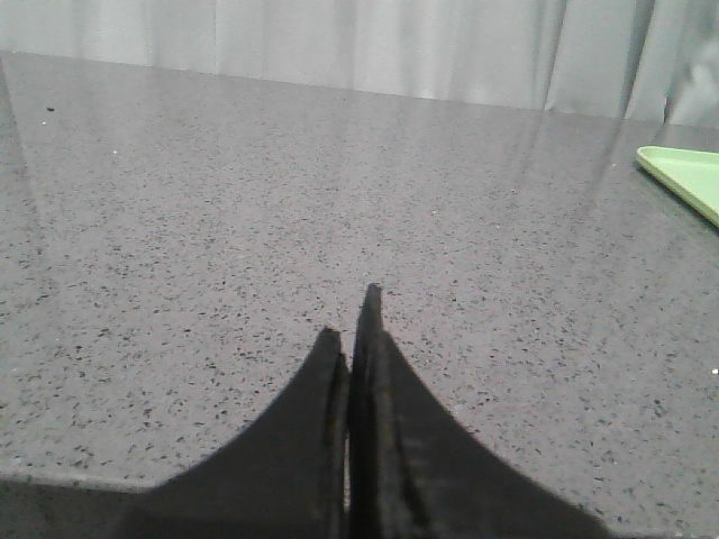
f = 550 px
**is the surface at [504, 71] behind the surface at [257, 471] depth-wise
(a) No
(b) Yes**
(b)

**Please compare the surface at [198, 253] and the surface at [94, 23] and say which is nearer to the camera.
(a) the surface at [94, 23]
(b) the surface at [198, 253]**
(b)

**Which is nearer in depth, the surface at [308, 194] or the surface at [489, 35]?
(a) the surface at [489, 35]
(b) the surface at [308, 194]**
(b)

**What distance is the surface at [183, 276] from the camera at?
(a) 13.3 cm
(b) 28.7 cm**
(b)

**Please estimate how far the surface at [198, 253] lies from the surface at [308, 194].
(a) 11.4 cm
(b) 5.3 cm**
(a)

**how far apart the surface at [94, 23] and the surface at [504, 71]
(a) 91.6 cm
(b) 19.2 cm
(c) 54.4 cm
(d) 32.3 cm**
(c)

